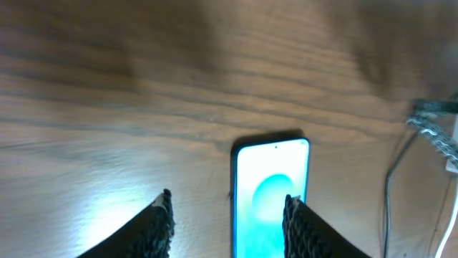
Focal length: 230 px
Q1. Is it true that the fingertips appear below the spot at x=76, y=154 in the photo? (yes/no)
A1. Yes

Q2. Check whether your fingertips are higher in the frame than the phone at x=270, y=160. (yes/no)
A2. No

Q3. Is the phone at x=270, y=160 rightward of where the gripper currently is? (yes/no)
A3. Yes

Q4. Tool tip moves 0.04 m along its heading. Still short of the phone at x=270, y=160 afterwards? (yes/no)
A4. Yes

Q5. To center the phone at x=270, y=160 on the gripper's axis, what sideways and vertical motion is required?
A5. Right 0.034 m; down 0.036 m

